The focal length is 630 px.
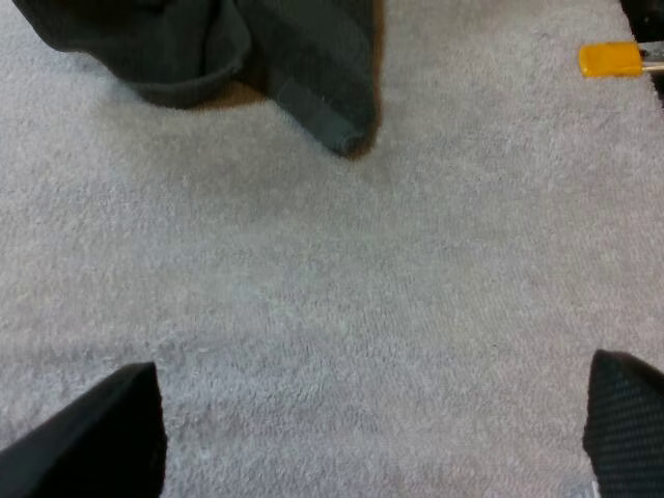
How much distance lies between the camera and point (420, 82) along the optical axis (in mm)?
385

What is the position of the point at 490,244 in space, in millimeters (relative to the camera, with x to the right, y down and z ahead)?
(77, -7, 324)

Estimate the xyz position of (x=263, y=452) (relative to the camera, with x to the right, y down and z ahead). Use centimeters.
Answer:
(-3.3, 8.4, 27.3)

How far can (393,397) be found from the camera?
283mm

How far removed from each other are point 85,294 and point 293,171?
0.126 m

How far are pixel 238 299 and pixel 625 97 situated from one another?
0.828 ft

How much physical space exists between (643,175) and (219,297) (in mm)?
233

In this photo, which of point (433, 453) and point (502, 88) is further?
point (502, 88)

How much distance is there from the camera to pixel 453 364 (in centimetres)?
29.0

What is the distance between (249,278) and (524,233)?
143mm

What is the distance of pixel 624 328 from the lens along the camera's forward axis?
29.6 cm

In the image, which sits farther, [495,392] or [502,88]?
[502,88]

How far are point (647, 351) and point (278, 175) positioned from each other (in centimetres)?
20.5

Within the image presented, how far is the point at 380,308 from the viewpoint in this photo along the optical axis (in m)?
0.307

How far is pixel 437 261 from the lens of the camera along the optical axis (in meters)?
0.319

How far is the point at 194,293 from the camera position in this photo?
31.6 cm

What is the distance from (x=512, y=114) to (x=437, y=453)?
0.203 metres

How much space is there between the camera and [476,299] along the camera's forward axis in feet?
1.009

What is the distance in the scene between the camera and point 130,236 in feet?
1.107

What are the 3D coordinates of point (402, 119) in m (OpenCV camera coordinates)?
(0.037, -0.081, 0.370)
